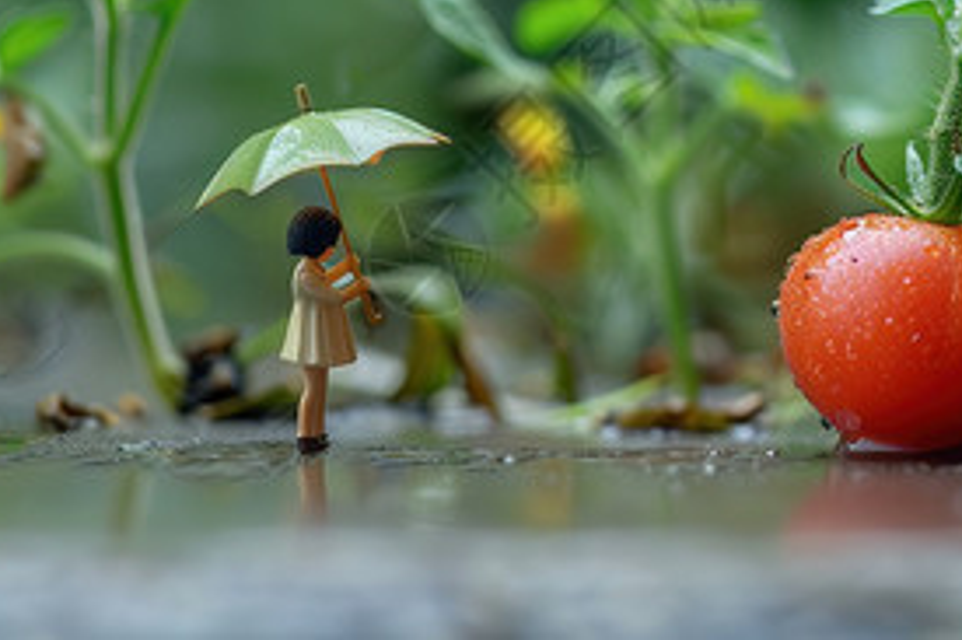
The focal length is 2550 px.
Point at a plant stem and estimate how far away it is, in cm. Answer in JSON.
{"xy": [120, 152], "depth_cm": 31.2}
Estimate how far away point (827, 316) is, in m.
0.271
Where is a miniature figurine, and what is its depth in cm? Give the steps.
Pixel: (320, 316)
Edge pixels: (313, 452), (323, 208)
Apparent span = sqrt((323 - 313)^2 + (452 - 208)^2) = 244 px
Real span ≈ 2.6 cm
Depth = focal length * real span / apparent span = 2550 * 2.6 / 244 = 27.2 cm
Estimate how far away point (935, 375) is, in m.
0.265
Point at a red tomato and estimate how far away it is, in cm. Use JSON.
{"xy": [914, 330], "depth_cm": 26.5}
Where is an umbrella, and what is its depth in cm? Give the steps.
Pixel: (316, 155)
Edge pixels: (204, 190), (442, 134)
Apparent span = sqrt((442 - 204)^2 + (190 - 134)^2) = 244 px
Real span ≈ 2.5 cm
Depth = focal length * real span / apparent span = 2550 * 2.5 / 244 = 26.1 cm
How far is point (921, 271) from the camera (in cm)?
26.5
